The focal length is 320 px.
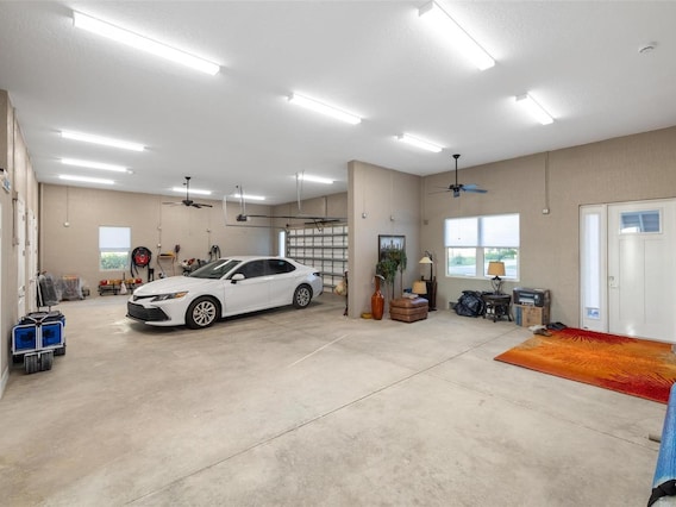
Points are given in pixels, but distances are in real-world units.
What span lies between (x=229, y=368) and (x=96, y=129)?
166 inches

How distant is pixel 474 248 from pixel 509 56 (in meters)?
4.83

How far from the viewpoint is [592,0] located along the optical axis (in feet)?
7.98

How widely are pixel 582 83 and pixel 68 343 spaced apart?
7731mm

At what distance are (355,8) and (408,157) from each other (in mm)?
4369

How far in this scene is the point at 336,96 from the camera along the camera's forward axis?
4028 millimetres

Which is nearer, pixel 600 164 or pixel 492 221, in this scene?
pixel 600 164

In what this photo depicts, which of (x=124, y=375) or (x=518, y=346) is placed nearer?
(x=124, y=375)

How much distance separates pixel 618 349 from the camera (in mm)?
4680

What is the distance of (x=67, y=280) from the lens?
8948 millimetres

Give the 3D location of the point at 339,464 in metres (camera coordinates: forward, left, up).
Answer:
(2.16, -0.02, -1.41)

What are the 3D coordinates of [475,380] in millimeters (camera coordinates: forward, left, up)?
(3554, -1523, -1400)

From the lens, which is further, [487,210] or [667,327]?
[487,210]

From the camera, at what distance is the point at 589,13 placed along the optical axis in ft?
8.40

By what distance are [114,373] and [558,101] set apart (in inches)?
251

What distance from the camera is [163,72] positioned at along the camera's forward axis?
11.3 ft

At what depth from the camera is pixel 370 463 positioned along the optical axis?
7.14ft

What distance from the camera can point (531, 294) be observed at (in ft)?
20.0

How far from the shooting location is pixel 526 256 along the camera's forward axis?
653 centimetres

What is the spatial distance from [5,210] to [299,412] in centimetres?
363

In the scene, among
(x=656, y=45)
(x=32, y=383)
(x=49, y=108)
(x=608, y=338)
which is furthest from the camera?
(x=608, y=338)

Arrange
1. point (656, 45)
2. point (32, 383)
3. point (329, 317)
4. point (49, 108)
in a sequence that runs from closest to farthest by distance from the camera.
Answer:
point (656, 45) → point (32, 383) → point (49, 108) → point (329, 317)

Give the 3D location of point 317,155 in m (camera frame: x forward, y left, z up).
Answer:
(6.52, 0.41, 1.98)
